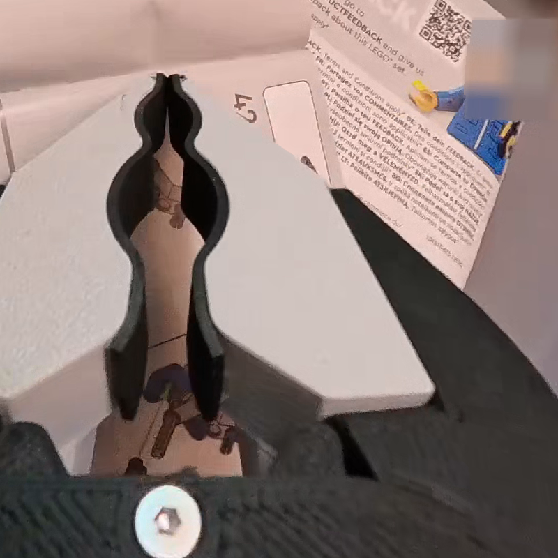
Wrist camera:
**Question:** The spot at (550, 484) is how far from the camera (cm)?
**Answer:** around 7.0 centimeters

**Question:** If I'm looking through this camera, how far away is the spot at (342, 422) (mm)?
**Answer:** around 71 millimeters

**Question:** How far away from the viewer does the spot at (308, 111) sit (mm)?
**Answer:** around 170 millimeters

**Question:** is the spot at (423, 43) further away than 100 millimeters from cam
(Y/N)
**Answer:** Y

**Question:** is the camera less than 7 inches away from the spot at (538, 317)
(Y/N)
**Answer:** N

